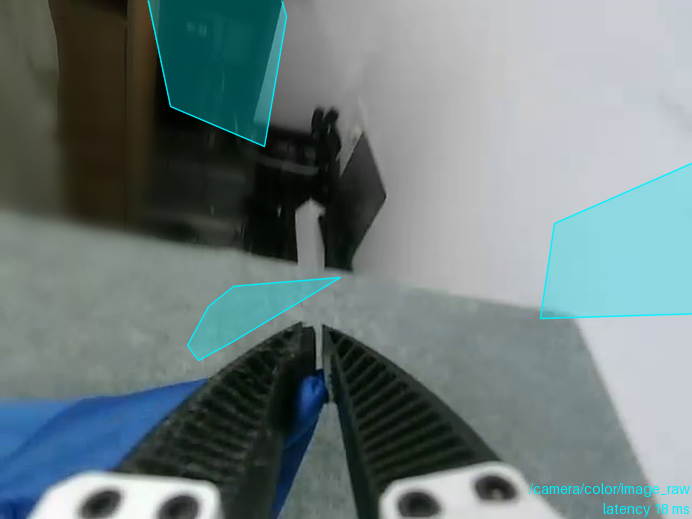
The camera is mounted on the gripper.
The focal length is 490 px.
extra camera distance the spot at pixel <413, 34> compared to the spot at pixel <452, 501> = 890 mm
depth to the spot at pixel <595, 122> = 561 mm
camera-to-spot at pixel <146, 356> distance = 391 mm
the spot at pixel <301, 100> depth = 1312 mm
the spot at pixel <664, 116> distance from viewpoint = 486 mm
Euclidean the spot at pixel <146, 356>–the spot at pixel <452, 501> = 361 mm
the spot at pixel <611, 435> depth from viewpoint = 482 mm
